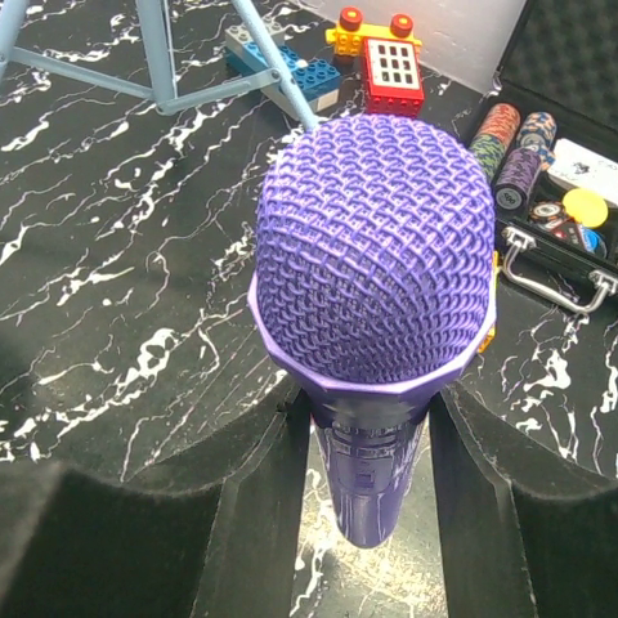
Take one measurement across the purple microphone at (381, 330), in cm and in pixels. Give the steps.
Actual size ~ 4.3 cm
Opposite edges: (259, 330), (488, 330)
Size in the image = 488 - 259 = 229 px
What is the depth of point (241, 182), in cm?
50.9
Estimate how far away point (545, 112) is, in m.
0.598
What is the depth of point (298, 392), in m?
0.121
